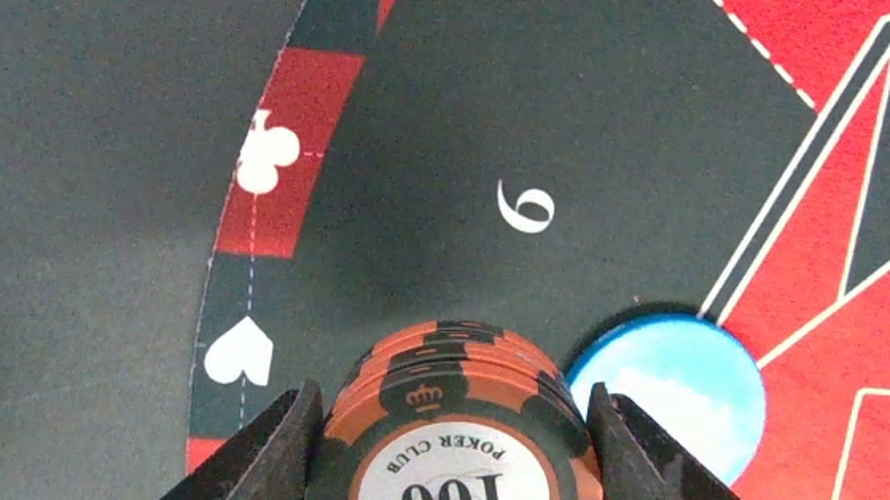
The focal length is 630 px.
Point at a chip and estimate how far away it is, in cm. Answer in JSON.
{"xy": [456, 470], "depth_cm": 7.8}
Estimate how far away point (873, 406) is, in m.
0.148
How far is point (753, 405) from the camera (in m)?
0.140
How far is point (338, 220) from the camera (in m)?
0.129
